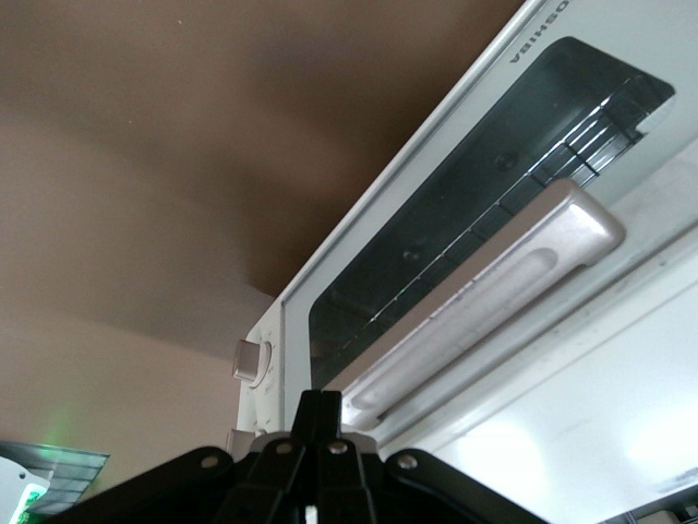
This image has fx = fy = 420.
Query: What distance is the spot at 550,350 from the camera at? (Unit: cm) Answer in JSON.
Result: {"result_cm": 13.8}
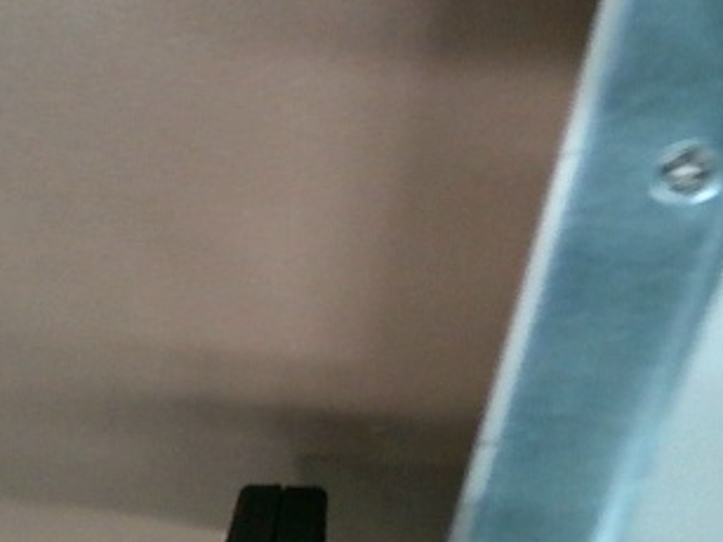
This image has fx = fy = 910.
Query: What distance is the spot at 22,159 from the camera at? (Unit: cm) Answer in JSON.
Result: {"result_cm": 13.8}
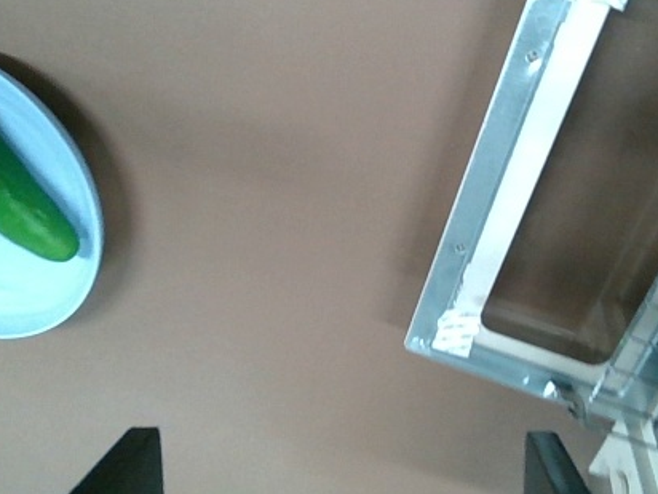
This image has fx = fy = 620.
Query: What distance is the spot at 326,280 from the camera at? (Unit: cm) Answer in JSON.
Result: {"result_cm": 44.5}
